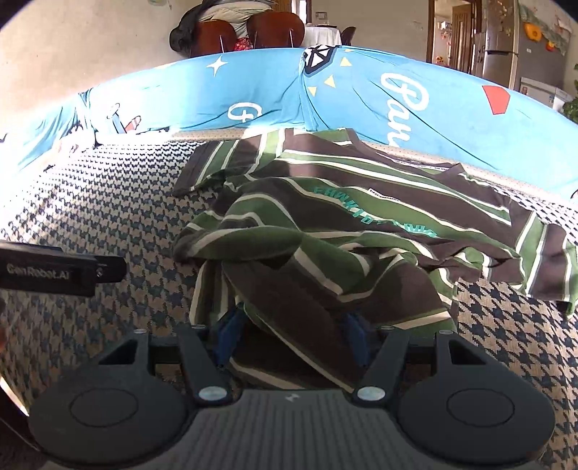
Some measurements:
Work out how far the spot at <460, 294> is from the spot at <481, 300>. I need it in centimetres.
Estimated: 2.2 cm.

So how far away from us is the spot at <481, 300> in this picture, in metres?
Looks like 0.192 m.

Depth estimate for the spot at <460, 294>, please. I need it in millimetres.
It's about 198 mm away.

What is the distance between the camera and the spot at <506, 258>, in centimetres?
I'd say 19.9 cm.

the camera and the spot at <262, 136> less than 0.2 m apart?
no

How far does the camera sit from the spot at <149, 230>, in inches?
Roughly 11.0 in from the viewpoint.

